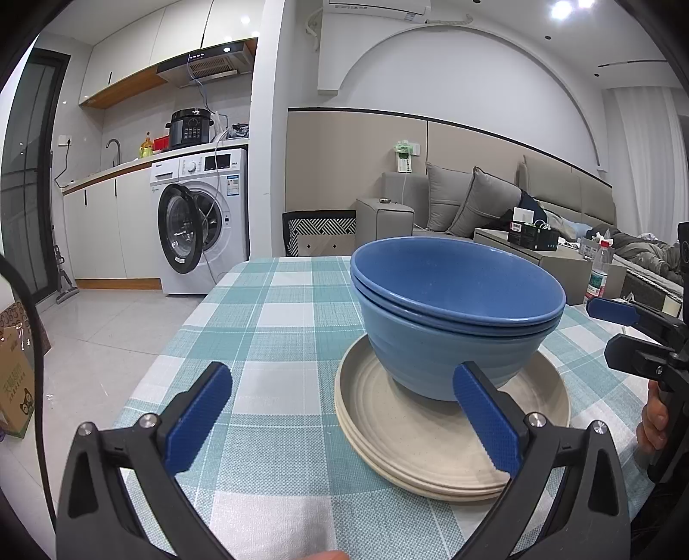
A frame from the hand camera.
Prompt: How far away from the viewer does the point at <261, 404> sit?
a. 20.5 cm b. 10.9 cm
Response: a

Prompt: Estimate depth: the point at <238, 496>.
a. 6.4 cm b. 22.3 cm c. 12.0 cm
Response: c

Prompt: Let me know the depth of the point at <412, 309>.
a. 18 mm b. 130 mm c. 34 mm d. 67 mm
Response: b

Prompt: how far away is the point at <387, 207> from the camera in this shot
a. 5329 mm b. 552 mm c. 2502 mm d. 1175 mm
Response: d

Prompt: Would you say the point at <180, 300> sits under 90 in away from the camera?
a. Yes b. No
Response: a

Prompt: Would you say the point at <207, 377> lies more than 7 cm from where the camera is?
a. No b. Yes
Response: b

